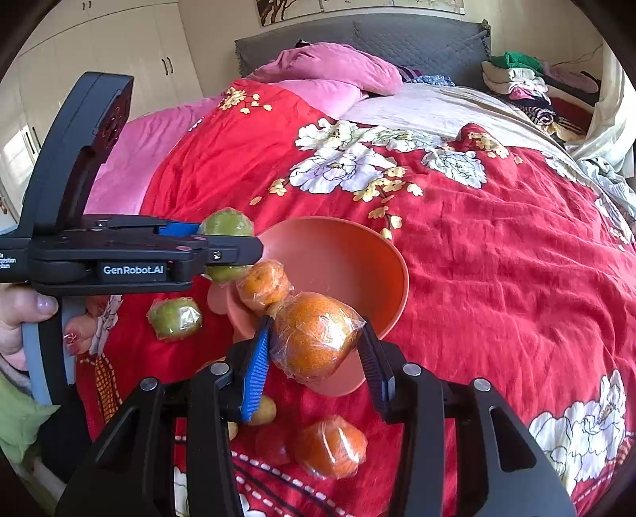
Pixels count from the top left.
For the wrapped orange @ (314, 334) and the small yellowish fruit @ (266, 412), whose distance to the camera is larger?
small yellowish fruit
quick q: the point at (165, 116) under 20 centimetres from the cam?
No
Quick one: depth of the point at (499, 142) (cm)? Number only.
30.0
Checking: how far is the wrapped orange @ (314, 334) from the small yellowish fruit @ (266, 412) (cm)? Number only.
8.4
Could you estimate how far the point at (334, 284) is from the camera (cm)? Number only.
20.6
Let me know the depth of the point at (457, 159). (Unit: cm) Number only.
30.3
